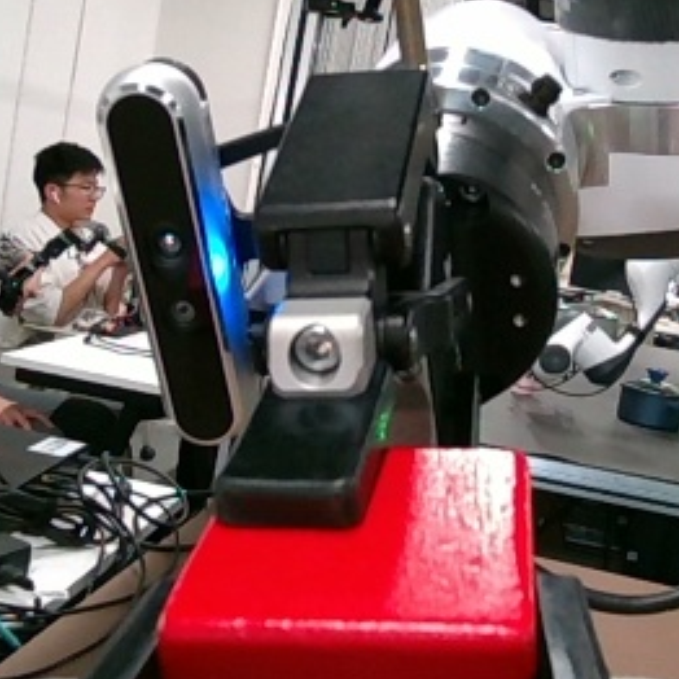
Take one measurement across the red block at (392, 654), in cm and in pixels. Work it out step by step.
Real size ≈ 4.8 cm
Endpoints: (161, 654), (535, 654)
Apparent size = 535 - 161 = 374 px
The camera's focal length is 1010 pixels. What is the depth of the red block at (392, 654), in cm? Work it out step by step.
Distance = focal length * real size / apparent size = 1010 * 4.8 / 374 = 13.0 cm
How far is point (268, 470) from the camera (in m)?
0.155
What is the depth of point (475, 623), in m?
0.130
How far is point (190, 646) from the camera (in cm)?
12.9
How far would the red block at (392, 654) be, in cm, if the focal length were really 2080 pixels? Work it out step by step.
Distance = focal length * real size / apparent size = 2080 * 4.8 / 374 = 26.7 cm
